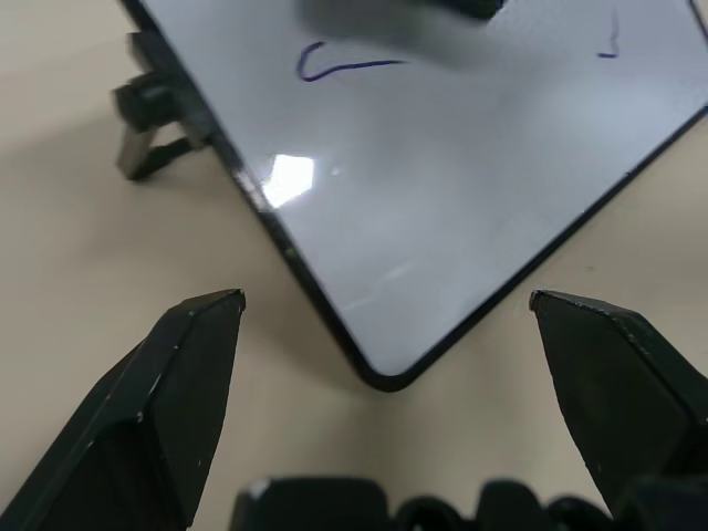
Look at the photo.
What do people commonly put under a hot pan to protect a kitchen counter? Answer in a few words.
A trivet or heat-resistant mat
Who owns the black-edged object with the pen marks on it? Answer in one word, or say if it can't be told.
Unknown
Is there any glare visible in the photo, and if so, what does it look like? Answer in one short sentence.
Yes, there is a bright white patch of reflected light on the shiny surface.
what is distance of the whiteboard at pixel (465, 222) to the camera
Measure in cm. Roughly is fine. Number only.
14
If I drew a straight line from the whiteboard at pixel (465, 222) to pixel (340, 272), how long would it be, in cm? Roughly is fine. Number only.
5
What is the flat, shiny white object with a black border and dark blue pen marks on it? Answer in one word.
Whiteboard
